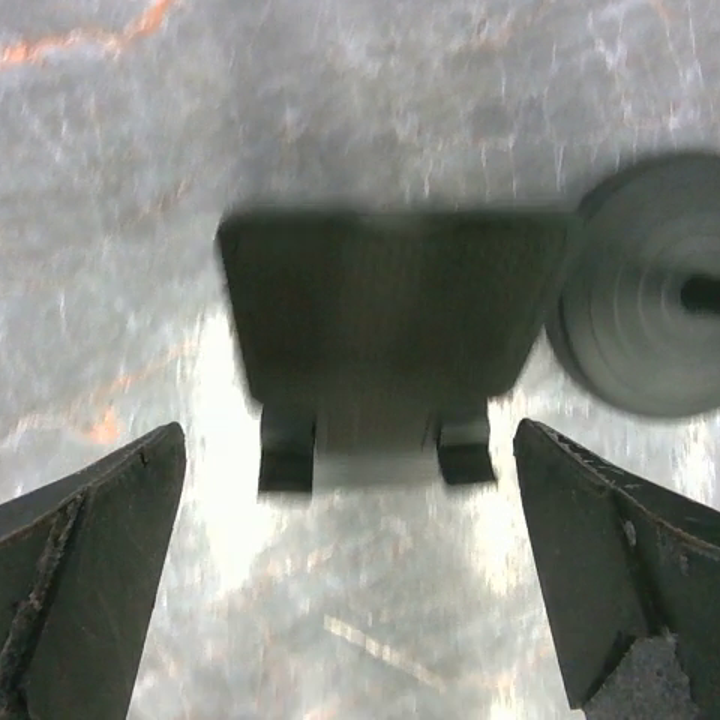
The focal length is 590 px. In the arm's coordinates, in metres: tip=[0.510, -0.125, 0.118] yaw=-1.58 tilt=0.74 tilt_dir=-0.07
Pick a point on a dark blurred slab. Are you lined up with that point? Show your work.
Dark blurred slab: at (386, 338)
Going straight down, the gripper lands at: (349, 432)
Gap right in the image ≈ 0.006 m
Gap up in the image ≈ 0.027 m
Image right, in the arm's axes = (cos(yaw), sin(yaw)) = (cos(-1.58), sin(-1.58)) = (-0.009, -1.000)
Image up, in the arm's axes = (-sin(yaw), cos(yaw)) = (1.000, -0.009)
Move = gap right * image right + gap up * image up = 0.006 * (-0.009, -1.000) + 0.027 * (1.000, -0.009) = (0.027, -0.006) m
New position = tip + move = (0.510, -0.125) + (0.027, -0.006) = (0.537, -0.131) m
Length of the move = sqrt(0.027^2 + (-0.006)^2) = 0.028 m
Lined up (within 0.02 m)? 0.028 >= 0.02, so no
